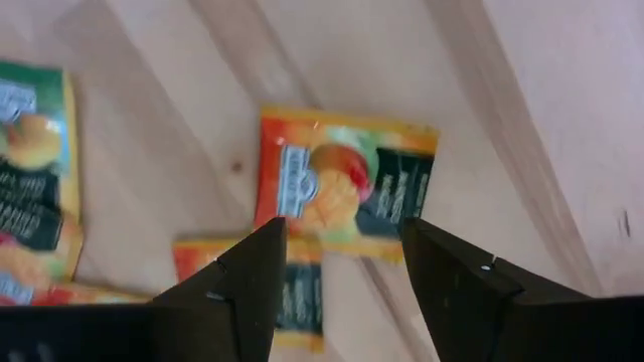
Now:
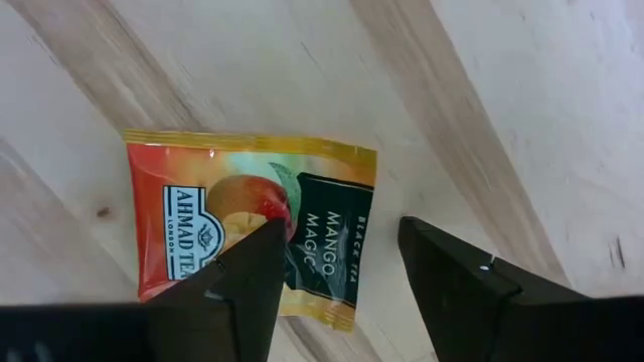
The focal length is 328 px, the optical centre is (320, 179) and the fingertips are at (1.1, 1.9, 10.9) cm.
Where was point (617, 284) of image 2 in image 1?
[624, 250]
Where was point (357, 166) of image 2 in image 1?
[423, 142]
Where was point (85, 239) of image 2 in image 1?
[219, 183]
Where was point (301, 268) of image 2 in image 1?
[375, 217]
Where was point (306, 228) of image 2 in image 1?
[382, 185]
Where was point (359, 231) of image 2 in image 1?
[422, 187]
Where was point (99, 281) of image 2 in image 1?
[224, 217]
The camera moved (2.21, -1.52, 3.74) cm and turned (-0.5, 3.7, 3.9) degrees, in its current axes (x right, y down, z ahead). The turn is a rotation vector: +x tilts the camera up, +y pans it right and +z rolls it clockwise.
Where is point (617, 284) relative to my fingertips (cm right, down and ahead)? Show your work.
In image 1: (624, 250)
Lens distortion: small
Without the rotation = (624, 250) rotated by (0.5, -3.7, -3.9) degrees = (590, 224)
Shift in y = 224 − 284 = -60 px
Pixels from centre = 224 − 179 = 45 px
Depth = (focal length × move down − pixels from centre × move ahead) ÷ shift = (328 × (-1.52) − 45 × 3.74) ÷ (-60) = (-498.56 − 168.3) ÷ (-60) = -666.86 ÷ (-60) = 11.1 cm
Right of the camera ≈ 10.2 cm
Down from the camera ≈ 3.6 cm
Offset = (right, down, depth) − fingertips = (10.2, 3.6, 11.1) − (1.1, 1.9, 10.9) = (9.1, 1.7, 0.2) cm
Between the fingers? no
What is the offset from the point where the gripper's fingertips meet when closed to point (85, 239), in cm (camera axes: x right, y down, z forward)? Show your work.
In image 1: (219, 183)
Lens distortion: small
Without the rotation = (219, 183) rotated by (0.5, -3.7, -3.9) degrees = (196, 188)
Shift in x = 196 − 85 = 111 px
Pixels from centre = 196 − 320 = -124 px
Depth = (focal length × move right − pixels from centre × move ahead) ÷ shift = (328 × 2.21 − (-124) × 3.74) ÷ 111 = (724.88 − (-463.76)) ÷ 111 = 1188.64 ÷ 111 = 10.7 cm
Right of the camera = (x − centre x) × depth ÷ focal length = (85 − 320) × 10.7 ÷ 328 = -7.7 cm
Down from the camera = (y − centre y) × depth ÷ focal length = (239 − 179) × 10.7 ÷ 328 = 2.0 cm
Offset = (right, down, depth) − fingertips = (-7.7, 2.0, 10.7) − (1.1, 1.9, 10.9) = (-8.8, 0.1, -0.2) cm
Between the fingers? no
